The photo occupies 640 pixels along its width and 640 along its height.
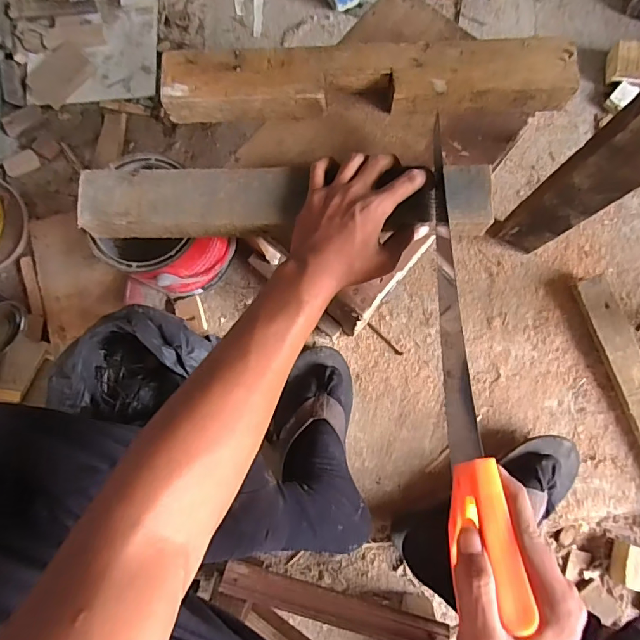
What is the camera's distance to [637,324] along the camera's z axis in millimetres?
655

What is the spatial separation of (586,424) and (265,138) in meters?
0.583

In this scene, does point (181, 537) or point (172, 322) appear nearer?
point (181, 537)

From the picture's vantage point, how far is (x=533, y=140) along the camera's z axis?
0.701 meters

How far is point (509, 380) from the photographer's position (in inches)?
25.64

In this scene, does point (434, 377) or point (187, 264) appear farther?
point (434, 377)

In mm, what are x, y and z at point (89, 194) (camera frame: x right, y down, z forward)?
(-230, -125, 442)

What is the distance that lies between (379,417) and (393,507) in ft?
0.413

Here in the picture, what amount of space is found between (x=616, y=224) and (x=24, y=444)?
79.3cm

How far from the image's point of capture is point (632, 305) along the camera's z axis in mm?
657

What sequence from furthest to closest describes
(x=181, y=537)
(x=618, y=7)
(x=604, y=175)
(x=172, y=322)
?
(x=618, y=7) > (x=172, y=322) > (x=604, y=175) > (x=181, y=537)

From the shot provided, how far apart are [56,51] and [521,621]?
3.175ft

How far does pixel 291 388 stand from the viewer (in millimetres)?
612

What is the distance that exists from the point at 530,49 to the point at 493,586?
0.477 metres

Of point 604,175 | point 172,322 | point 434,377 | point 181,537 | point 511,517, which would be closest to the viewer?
point 181,537

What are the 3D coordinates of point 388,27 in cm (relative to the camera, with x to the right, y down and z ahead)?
(7.7, -33.2, 50.6)

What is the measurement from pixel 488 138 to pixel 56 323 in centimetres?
65.0

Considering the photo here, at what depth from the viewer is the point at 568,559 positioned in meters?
0.638

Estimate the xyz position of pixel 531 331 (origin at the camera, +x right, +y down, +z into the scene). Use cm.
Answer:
(31.5, 1.6, 66.0)

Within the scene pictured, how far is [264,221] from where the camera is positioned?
0.435 m

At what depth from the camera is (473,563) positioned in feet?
0.899

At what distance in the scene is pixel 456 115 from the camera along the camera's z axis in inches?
18.38

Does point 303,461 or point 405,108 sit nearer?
point 405,108
